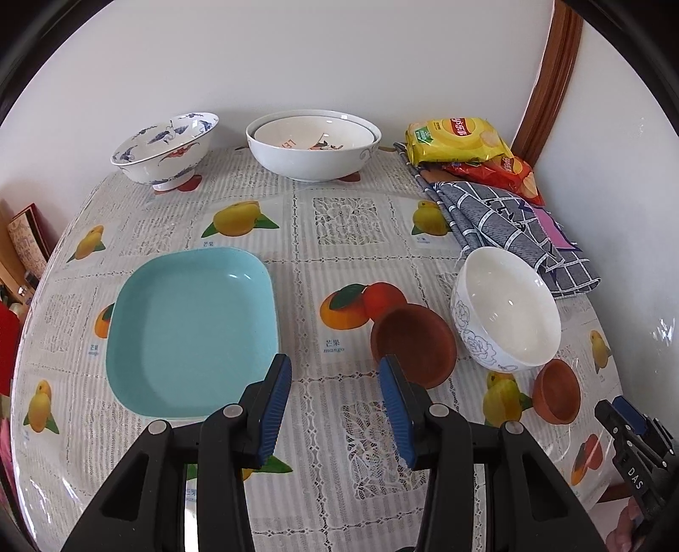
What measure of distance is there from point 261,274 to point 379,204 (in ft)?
0.639

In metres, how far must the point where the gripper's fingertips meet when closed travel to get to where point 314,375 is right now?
0.076

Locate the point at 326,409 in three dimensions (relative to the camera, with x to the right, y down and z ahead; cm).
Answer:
(-0.7, 8.6, 18.6)

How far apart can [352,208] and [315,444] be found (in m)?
0.264

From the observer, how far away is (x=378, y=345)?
19.1 centimetres

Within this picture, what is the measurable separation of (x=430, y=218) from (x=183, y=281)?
305mm

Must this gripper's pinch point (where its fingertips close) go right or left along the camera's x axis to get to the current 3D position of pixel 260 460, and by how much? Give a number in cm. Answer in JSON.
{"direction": "left", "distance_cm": 2.2}

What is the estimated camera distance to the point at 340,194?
33.2cm

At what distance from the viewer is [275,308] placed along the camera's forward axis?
18.3 cm

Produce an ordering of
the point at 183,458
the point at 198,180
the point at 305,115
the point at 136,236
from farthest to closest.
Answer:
the point at 305,115
the point at 198,180
the point at 136,236
the point at 183,458

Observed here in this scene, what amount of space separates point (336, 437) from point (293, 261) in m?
0.170

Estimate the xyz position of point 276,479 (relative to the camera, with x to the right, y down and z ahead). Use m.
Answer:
(-0.042, 0.132, 0.150)

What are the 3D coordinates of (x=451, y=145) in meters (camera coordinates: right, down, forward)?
(0.191, -0.247, 0.347)

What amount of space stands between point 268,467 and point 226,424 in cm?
12.2

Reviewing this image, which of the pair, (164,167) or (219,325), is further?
(164,167)

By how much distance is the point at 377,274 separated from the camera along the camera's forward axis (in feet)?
0.864

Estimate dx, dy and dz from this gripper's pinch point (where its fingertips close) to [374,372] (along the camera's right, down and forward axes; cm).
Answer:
(3.3, 2.8, 7.6)

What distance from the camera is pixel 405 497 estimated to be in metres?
0.148

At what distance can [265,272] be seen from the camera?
20.2cm

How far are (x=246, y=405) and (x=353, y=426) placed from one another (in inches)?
4.90

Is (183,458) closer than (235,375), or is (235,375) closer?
(183,458)

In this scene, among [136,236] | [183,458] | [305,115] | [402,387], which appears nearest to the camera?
[183,458]

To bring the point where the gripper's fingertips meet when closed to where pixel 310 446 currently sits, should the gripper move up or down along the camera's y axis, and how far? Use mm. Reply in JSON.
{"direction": "down", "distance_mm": 75}

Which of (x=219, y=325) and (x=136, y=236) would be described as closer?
(x=219, y=325)

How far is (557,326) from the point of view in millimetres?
182

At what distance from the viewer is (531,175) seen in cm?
34.4

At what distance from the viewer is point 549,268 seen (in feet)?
0.850
